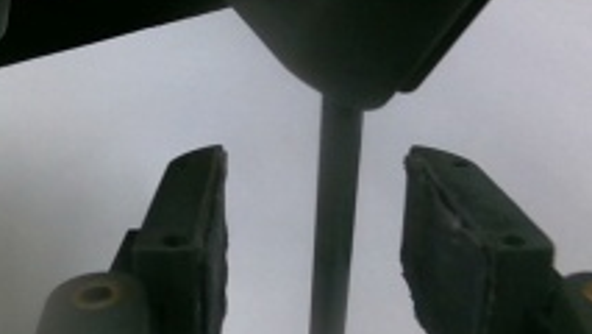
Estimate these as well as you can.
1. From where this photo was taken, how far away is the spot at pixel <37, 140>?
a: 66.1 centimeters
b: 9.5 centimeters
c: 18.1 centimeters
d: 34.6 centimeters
d
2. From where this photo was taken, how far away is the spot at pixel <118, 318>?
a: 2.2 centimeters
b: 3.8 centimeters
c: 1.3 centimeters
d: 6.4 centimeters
d
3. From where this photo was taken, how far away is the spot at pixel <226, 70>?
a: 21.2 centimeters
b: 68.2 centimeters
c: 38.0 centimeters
c
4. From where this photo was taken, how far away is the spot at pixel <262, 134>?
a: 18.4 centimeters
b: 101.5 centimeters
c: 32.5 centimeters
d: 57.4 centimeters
c
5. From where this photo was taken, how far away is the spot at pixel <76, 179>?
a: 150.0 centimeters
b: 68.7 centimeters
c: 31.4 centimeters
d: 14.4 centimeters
c
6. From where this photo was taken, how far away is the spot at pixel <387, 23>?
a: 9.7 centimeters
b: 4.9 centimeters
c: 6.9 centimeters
c
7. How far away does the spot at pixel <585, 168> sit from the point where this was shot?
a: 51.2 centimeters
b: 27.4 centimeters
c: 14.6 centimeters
b
